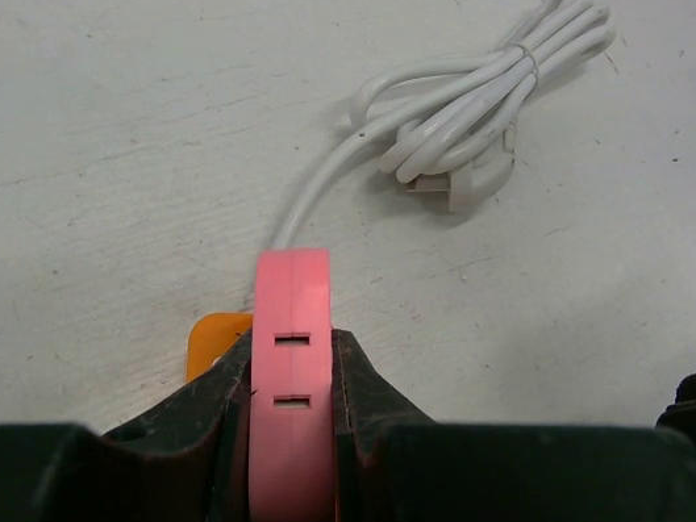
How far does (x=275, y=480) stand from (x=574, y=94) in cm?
27.9

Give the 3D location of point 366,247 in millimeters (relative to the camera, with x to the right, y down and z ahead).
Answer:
(7, -5, 216)

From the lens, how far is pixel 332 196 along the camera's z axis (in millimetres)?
221

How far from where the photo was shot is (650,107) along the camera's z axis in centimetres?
31.0

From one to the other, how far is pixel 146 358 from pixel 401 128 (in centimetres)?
13.6

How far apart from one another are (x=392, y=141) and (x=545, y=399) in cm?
12.8

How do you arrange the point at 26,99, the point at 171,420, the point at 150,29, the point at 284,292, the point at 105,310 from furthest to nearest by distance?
the point at 150,29
the point at 26,99
the point at 105,310
the point at 284,292
the point at 171,420

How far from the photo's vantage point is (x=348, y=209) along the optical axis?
0.221 metres

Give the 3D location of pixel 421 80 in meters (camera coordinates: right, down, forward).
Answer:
(0.036, -0.089, 0.262)

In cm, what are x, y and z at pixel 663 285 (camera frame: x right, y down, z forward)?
(15.5, 1.2, 26.0)

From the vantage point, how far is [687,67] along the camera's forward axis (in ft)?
1.105

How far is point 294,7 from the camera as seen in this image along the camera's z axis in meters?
0.255

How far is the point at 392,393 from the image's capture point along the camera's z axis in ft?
0.308

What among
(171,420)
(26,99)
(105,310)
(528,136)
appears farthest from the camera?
(528,136)

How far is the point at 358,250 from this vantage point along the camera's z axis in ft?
0.705

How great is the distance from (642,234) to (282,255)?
0.227 metres

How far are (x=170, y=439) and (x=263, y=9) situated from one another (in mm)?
231

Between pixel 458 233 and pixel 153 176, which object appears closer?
pixel 153 176

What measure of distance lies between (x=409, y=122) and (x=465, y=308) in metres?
0.081

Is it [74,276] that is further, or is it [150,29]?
[150,29]

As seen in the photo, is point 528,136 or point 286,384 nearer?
point 286,384

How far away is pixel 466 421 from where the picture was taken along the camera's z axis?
20.9 cm

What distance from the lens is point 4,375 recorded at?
0.516ft
